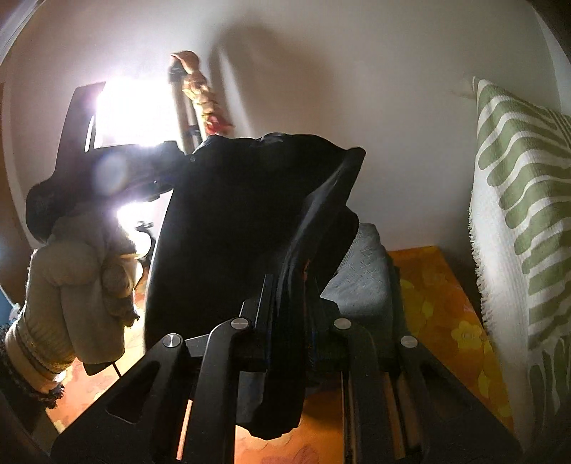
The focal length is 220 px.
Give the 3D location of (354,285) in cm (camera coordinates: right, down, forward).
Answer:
(9.2, 8.1, 27.9)

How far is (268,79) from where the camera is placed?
35.1 cm

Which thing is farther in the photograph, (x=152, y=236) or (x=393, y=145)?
(x=152, y=236)

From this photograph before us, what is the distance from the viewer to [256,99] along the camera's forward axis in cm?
37.5

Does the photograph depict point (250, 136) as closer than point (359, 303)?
No

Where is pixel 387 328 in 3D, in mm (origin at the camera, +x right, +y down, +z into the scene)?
(115, 118, 213)

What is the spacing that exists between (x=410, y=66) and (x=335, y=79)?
0.517ft

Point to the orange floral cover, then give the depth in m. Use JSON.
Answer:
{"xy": [438, 296], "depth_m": 0.338}

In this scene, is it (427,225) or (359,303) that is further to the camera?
(427,225)

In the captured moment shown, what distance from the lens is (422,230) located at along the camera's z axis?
0.447 m

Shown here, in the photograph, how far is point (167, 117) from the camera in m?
0.365

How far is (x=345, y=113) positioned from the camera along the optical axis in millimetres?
364

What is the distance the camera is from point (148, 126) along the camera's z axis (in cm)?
37.6

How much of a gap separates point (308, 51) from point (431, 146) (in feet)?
0.992

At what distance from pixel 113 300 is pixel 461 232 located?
638mm

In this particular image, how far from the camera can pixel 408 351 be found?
5.6 cm

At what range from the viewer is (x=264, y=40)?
0.308m

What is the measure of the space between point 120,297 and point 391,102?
47.6cm
